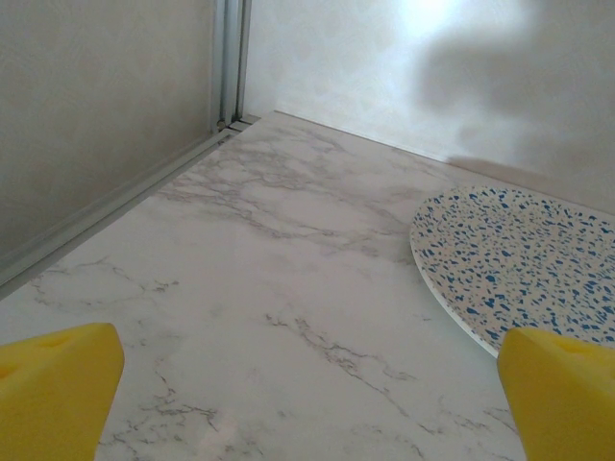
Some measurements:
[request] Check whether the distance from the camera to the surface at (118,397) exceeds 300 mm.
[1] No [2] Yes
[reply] 1
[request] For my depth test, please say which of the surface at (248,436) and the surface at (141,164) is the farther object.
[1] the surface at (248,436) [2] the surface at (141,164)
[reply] 2
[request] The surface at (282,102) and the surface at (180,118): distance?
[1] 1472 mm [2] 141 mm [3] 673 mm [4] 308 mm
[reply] 2
